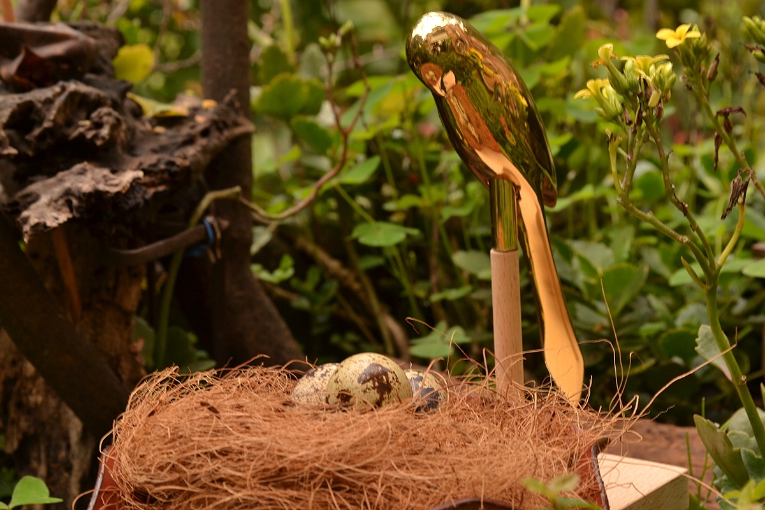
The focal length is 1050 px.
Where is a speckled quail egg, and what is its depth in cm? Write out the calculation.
Pixel: (368, 382)
Endpoints: (326, 384), (408, 380)
Apparent size = √((408 − 326)² + (384 − 380)²) = 82 px
True size ≈ 3.1 cm
Depth = focal length × true size / apparent size = 1050 × 3.1 / 82 = 39.7 cm
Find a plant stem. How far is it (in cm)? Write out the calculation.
Pixel: (670, 190)
Endpoints: (646, 120), (711, 264)
Apparent size = √((711 − 646)² + (264 − 120)²) = 158 px
True size ≈ 5.7 cm
Depth = focal length × true size / apparent size = 1050 × 5.7 / 158 = 37.9 cm
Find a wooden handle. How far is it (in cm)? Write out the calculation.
Pixel: (506, 315)
Endpoints: (503, 252), (509, 380)
Apparent size = √((509 − 503)² + (380 − 252)²) = 128 px
True size ≈ 5.0 cm
Depth = focal length × true size / apparent size = 1050 × 5.0 / 128 = 41.0 cm
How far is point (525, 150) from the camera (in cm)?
40.2
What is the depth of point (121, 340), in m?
0.54
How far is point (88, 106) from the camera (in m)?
0.50
